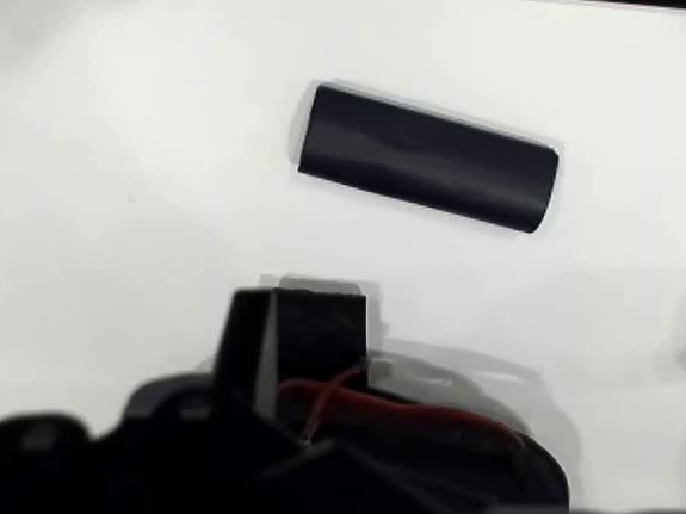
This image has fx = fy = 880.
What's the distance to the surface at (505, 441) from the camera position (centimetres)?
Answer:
59
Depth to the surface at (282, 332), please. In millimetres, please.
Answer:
607
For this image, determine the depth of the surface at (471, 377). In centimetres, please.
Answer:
67
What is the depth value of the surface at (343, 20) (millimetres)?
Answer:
566
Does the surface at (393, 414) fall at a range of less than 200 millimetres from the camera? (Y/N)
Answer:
N
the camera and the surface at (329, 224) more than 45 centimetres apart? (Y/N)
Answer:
Y
